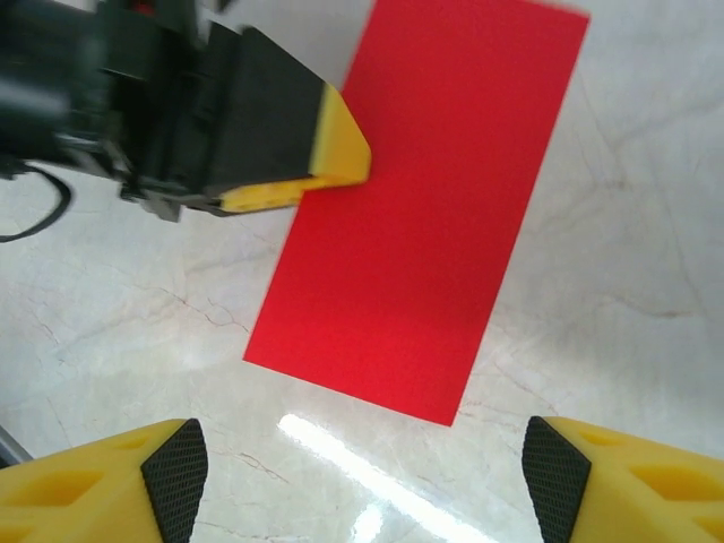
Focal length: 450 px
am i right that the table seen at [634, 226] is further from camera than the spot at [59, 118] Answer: yep
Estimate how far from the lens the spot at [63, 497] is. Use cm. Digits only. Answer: 7.1
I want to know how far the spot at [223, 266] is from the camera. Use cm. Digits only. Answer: 26.1
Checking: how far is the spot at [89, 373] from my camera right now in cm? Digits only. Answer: 29.8
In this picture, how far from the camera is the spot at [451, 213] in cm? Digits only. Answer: 19.2
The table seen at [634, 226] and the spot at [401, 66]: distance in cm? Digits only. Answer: 12.1
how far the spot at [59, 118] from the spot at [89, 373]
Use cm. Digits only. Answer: 21.4
